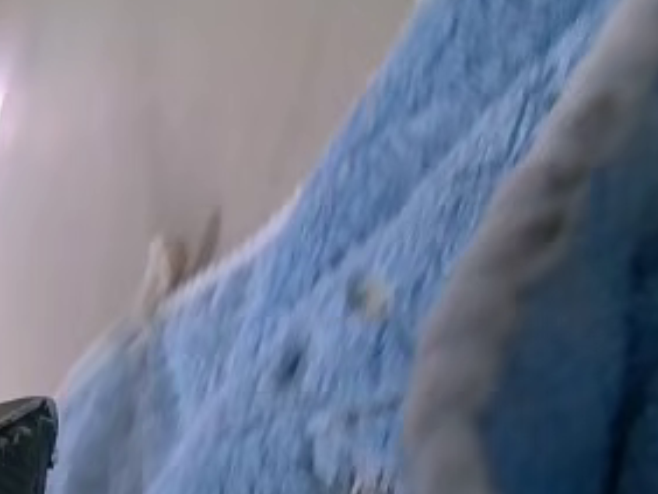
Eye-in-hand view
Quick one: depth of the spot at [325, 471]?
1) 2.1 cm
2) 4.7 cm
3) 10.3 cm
3

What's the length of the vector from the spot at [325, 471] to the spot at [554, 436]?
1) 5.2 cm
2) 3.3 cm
2

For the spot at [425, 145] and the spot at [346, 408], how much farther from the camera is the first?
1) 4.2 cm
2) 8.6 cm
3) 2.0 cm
3

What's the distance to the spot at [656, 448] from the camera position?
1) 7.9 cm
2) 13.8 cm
1

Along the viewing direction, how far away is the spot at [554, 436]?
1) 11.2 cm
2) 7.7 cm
2

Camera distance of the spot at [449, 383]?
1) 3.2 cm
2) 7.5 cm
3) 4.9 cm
2

